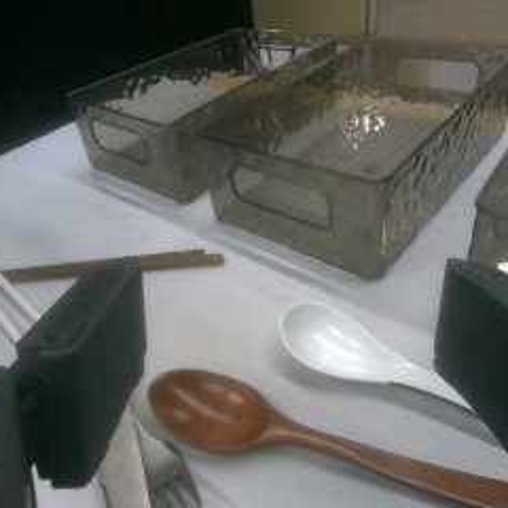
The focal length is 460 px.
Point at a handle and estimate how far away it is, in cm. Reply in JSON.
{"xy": [415, 475], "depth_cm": 19.8}
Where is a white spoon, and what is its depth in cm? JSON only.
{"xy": [327, 339], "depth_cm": 25.6}
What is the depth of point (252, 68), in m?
0.61
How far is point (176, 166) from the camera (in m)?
0.39
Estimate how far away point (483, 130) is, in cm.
37.5
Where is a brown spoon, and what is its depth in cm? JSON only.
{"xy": [210, 409], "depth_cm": 22.4}
